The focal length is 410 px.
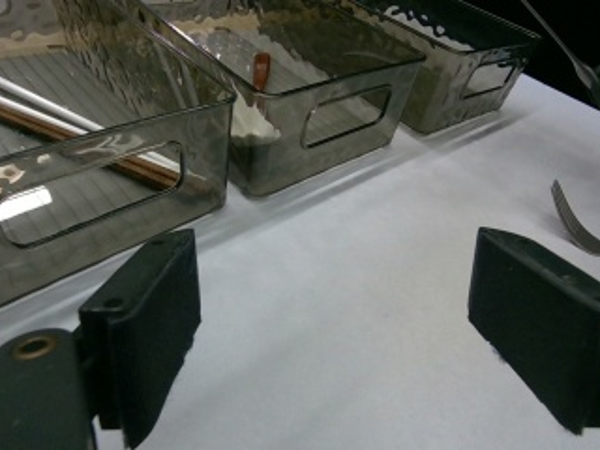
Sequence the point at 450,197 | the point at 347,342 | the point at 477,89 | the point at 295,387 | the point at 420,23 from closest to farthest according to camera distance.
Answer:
the point at 295,387 → the point at 347,342 → the point at 450,197 → the point at 477,89 → the point at 420,23

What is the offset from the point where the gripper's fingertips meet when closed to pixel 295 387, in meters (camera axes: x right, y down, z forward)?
(-0.013, 0.066, 0.070)

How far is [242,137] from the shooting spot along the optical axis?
9.55 inches

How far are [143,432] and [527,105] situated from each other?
0.51 meters

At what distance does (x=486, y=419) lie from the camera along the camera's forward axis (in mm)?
188

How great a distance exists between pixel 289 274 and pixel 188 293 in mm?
141

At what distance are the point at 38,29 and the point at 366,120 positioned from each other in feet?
0.96

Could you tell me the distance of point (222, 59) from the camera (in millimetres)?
407

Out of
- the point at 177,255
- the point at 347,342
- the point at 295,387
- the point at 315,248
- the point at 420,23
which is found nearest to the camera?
the point at 177,255

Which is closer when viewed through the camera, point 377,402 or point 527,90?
point 377,402

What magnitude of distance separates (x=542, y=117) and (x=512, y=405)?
0.36 meters

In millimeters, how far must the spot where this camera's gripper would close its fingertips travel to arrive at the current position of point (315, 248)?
134

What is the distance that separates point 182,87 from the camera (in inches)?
9.78

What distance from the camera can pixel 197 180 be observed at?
0.734 feet

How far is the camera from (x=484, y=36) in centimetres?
42.6

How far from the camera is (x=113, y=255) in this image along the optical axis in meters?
0.22

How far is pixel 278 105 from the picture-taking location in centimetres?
22.0

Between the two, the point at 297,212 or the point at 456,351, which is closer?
the point at 456,351

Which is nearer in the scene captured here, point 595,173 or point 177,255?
point 177,255

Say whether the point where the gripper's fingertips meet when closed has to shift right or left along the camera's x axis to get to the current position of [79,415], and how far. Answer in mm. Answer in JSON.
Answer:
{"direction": "left", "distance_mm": 37}

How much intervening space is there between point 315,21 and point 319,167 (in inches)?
6.85

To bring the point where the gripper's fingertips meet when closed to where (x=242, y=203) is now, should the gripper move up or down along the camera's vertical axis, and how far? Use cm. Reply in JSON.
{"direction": "up", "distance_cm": 2.2}

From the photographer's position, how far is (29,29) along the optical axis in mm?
344

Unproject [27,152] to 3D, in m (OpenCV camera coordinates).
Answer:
(-0.102, -0.027, 0.151)

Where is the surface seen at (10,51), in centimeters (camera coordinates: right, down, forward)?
(-24.5, -14.7, 34.4)

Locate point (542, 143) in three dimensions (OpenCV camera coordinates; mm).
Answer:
(241, -81, 399)

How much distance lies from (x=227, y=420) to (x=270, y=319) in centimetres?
5.3
